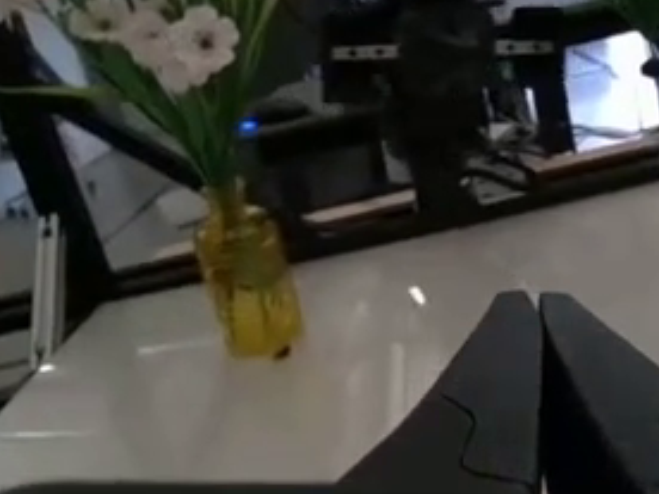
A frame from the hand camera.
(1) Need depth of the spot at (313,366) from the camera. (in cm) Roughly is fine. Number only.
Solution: 57
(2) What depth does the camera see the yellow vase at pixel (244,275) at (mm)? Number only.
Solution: 595
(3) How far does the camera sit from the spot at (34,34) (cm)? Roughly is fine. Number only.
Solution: 75
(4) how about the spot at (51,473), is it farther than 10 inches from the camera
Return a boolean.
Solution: true
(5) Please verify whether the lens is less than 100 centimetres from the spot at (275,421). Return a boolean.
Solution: true
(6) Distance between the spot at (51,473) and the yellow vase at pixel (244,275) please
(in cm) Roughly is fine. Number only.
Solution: 18
